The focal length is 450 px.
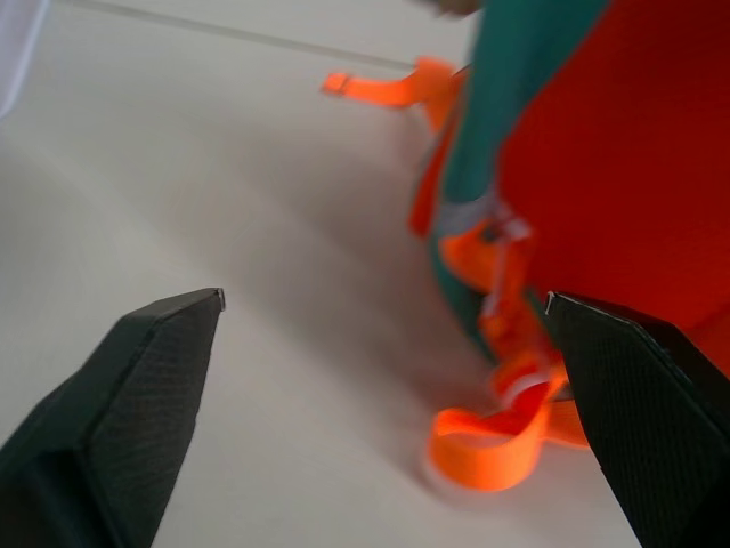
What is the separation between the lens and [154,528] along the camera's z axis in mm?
69

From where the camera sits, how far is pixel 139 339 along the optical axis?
0.224ft

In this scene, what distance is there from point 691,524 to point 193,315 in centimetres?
8.5

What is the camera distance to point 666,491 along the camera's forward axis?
6.3cm

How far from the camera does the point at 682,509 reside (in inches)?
2.38

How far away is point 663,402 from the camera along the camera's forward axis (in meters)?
0.06

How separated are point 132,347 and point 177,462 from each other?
2.4 cm

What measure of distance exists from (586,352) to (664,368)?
0.02 metres

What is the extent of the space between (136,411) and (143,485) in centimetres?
1.2

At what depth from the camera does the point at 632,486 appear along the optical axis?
0.07 metres

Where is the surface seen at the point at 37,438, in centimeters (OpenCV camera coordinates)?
(-4.0, 2.0, 5.5)

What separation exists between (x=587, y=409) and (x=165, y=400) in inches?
2.96

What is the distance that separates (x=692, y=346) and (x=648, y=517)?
2.7 cm

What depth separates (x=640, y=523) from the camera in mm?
68

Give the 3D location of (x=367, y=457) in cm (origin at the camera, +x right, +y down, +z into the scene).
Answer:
(0.3, 6.9, 16.9)

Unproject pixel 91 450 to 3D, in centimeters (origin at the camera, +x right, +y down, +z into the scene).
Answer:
(-3.3, 2.2, 5.5)

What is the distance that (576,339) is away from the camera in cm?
8.9

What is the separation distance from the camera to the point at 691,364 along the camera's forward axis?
0.212 ft
